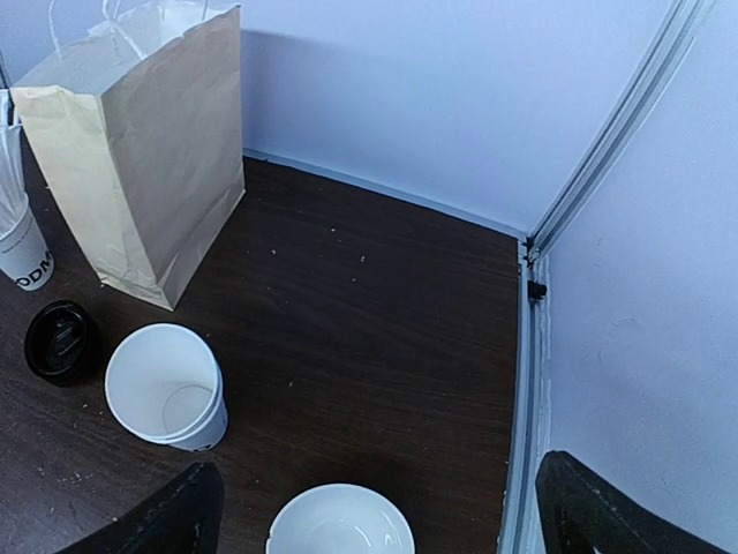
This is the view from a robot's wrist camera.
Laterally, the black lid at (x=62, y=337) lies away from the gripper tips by 13.2 in left.
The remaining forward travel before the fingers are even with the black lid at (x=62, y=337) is 8.1 in.
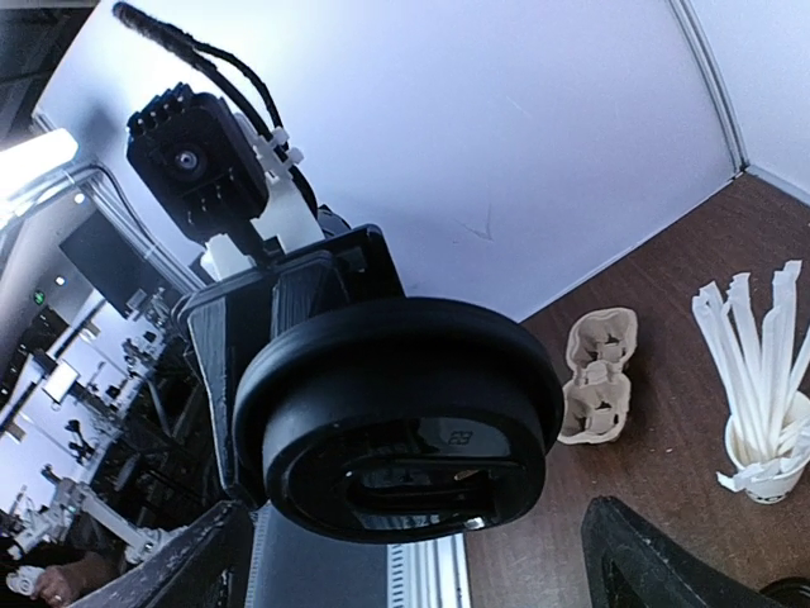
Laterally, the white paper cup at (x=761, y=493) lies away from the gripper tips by 12.8 in right.
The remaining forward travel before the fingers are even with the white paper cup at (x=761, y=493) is 4.8 in.
